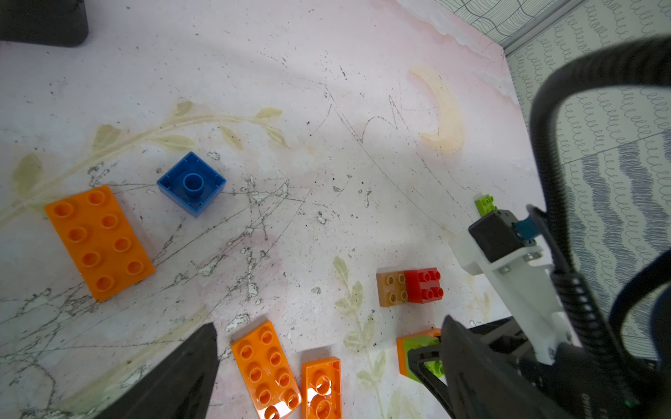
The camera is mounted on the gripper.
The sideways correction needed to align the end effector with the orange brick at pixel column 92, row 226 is 14.9cm left.
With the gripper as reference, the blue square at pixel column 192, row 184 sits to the left.
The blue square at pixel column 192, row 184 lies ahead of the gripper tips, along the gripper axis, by 10.0cm.
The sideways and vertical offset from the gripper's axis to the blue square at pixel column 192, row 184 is 10.3cm left and 2.1cm up.
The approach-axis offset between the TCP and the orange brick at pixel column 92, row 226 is 6.3cm.
